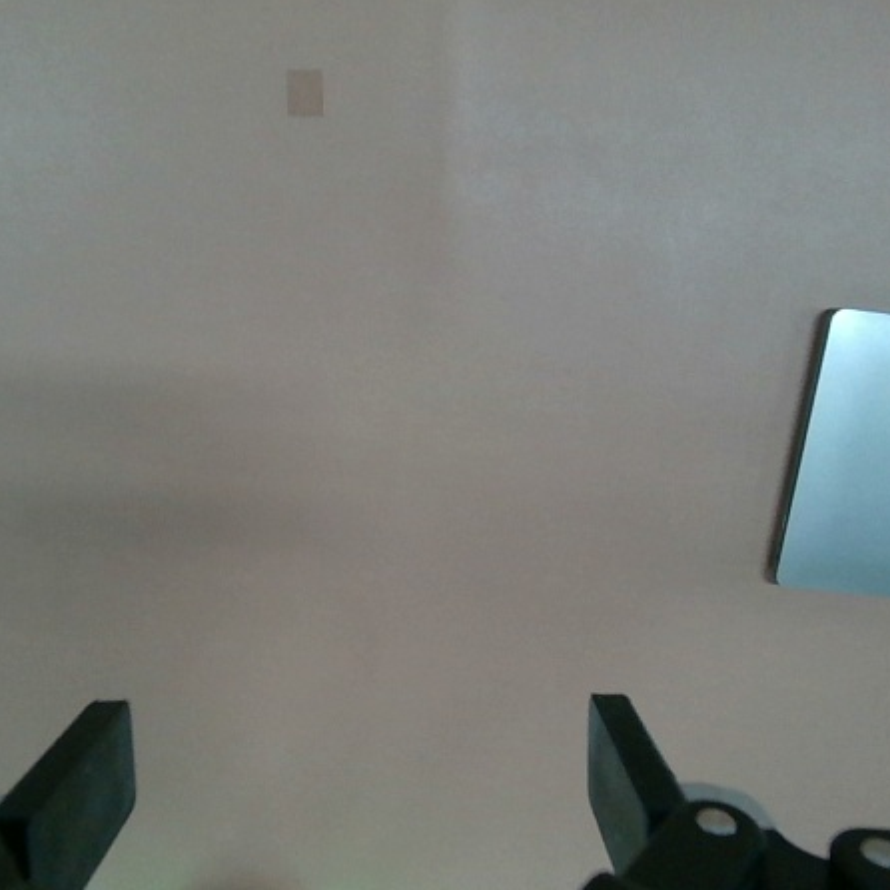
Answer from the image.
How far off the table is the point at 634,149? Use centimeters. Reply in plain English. Relative to the table, the height of the point at 634,149 is 0.0 cm.
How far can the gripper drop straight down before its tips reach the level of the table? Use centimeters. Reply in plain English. The tool tip's height over the table is 39.7 cm.
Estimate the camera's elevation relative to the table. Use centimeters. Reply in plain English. The camera is 54.7 cm above the table.
